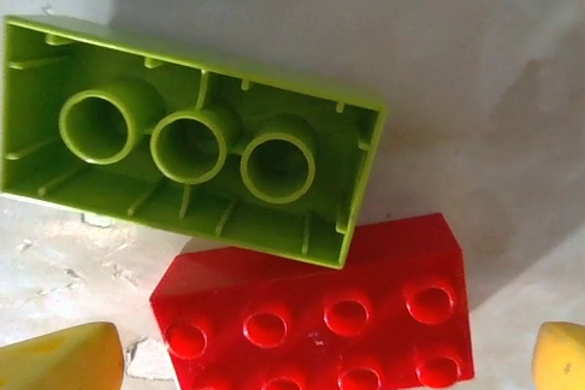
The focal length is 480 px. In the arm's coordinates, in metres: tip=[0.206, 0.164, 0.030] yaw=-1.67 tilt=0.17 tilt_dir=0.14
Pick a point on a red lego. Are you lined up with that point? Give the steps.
Red lego: pixel (315, 320)
Going straight down, the gripper lands at: (330, 337)
Error right in the image ≈ -0.003 m
Error up in the image ≈ 0.004 m
Image right, in the arm's axes = (cos(yaw), sin(yaw)) = (cos(-1.67), sin(-1.67)) = (-0.099, -0.995)
Image up, in the arm's axes = (-sin(yaw), cos(yaw)) = (0.995, -0.099)
Move = error right · image right + error up · image up = -0.003 · (-0.099, -0.995) + 0.004 · (0.995, -0.099) = (0.004, 0.003) m
Goal = tip + move = (0.206, 0.164) + (0.004, 0.003) = (0.210, 0.167) m
Length of the move = √(0.004² + 0.003²) = 0.005 m
Lined up (within 0.02 m)? 0.005 < 0.02, so yes
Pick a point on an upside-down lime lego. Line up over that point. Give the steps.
Upside-down lime lego: pixel (188, 140)
Going straight down, the gripper lands at: (330, 337)
Error right in the image ≈ -0.029 m
Error up in the image ≈ 0.038 m
Image right, in the arm's axes = (cos(yaw), sin(yaw)) = (cos(-1.67), sin(-1.67)) = (-0.099, -0.995)
Image up, in the arm's axes = (-sin(yaw), cos(yaw)) = (0.995, -0.099)
Move = error right · image right + error up · image up = -0.029 · (-0.099, -0.995) + 0.038 · (0.995, -0.099) = (0.041, 0.025) m
Goal = tip + move = (0.206, 0.164) + (0.041, 0.025) = (0.247, 0.189) m
Length of the move = √(0.041² + 0.025²) = 0.048 m
Already lined up (within 0.02 m)? 0.048 ≥ 0.02, so no
